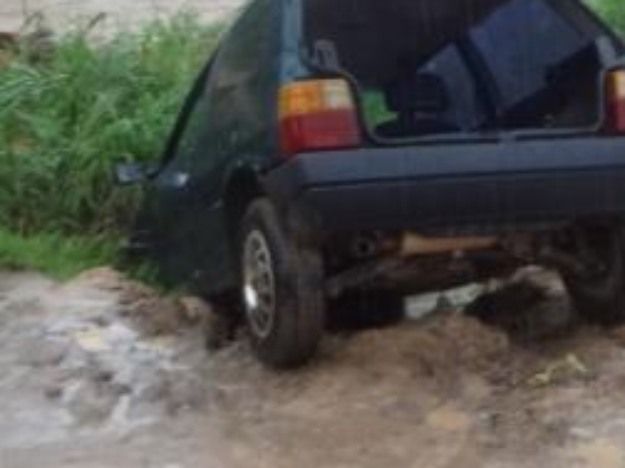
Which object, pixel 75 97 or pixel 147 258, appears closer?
pixel 147 258

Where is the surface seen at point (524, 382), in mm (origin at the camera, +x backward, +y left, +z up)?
(-4066, -708, -496)

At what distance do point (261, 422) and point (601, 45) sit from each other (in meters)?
1.76

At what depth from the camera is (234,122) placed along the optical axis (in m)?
4.47

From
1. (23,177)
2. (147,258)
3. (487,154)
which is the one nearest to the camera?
(487,154)

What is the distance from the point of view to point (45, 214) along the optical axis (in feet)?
23.2

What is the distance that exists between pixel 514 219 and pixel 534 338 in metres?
0.85

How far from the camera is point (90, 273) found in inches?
228

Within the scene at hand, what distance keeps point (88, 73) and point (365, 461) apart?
16.6ft

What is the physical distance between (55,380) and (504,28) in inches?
86.3

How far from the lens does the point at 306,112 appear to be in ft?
12.5

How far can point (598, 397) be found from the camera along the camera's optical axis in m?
3.81

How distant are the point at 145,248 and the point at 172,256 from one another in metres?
0.58

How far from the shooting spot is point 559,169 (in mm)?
3907

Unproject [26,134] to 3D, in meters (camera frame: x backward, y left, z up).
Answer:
(-7.39, 1.68, 0.60)

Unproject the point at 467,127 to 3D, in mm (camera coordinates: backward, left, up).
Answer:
(-5208, -669, 459)

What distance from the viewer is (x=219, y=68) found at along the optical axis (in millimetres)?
4911

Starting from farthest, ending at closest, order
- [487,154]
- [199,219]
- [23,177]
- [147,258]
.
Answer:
1. [23,177]
2. [147,258]
3. [199,219]
4. [487,154]

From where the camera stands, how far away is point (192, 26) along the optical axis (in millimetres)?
9743

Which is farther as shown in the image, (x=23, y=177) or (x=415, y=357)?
(x=23, y=177)

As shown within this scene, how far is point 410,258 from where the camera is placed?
4.15 m

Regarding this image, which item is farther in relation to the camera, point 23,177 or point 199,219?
point 23,177

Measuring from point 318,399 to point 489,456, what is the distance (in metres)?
0.69
